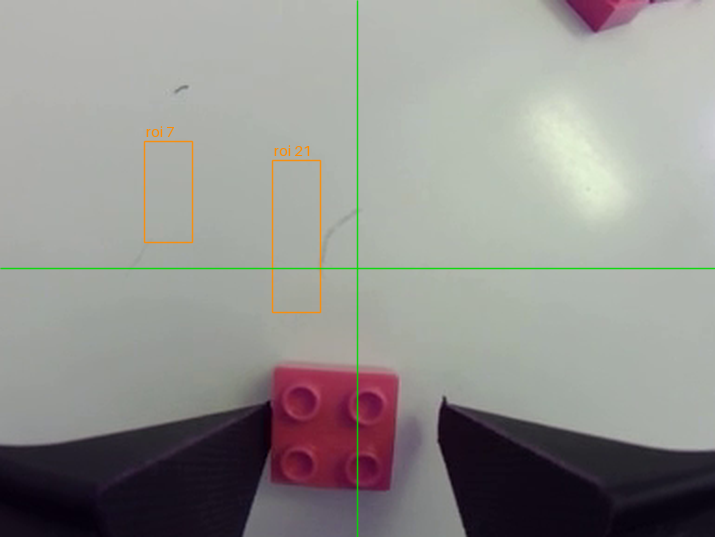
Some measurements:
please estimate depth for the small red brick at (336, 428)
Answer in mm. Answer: 108
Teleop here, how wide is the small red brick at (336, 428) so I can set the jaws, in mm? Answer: 33
